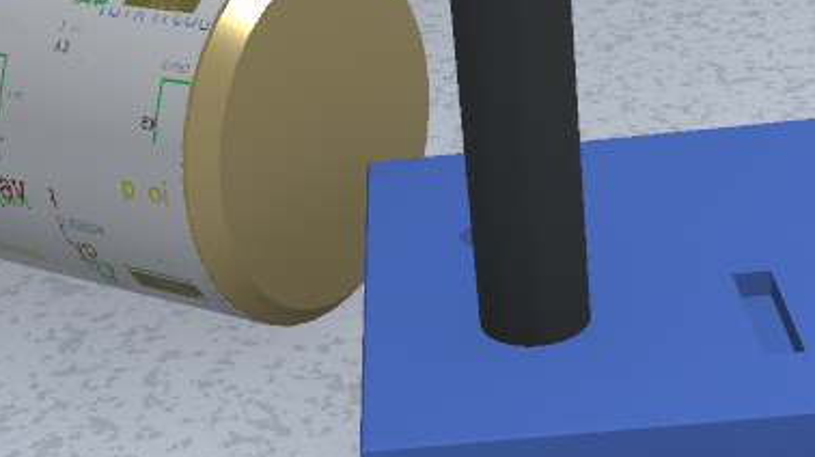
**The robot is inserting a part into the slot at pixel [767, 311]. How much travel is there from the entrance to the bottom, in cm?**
approx. 0.4 centimetres

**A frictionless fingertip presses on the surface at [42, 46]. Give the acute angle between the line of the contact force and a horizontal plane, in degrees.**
approx. 38 deg

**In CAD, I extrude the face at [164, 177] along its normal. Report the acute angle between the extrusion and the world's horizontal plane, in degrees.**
approx. 8 deg

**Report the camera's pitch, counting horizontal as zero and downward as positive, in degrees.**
approx. 26 deg

